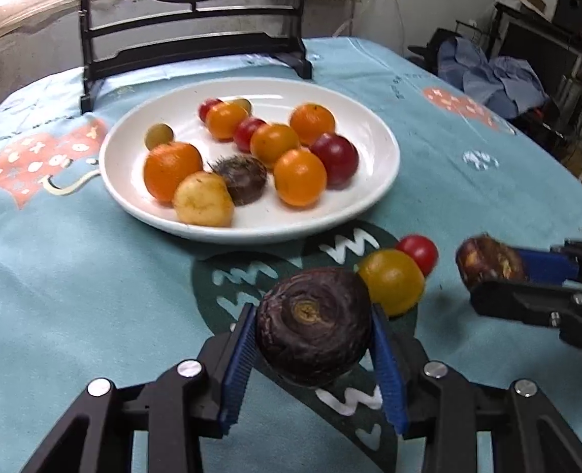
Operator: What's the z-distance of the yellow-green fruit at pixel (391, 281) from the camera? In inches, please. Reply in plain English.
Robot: The camera is separated from the yellow-green fruit at pixel (391, 281) by 6.3 inches.
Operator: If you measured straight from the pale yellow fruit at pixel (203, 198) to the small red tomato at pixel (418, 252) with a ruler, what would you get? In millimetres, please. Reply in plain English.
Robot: The distance of the pale yellow fruit at pixel (203, 198) from the small red tomato at pixel (418, 252) is about 135 millimetres.
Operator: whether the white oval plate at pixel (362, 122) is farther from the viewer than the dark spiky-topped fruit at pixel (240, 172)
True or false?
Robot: True
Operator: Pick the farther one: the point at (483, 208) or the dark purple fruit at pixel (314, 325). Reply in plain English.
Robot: Of the point at (483, 208) and the dark purple fruit at pixel (314, 325), the more distant from the viewpoint is the point at (483, 208).
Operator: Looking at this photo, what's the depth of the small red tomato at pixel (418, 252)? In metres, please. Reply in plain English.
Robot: The small red tomato at pixel (418, 252) is at a depth of 0.184 metres.
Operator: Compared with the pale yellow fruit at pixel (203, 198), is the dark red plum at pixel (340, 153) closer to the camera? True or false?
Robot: False
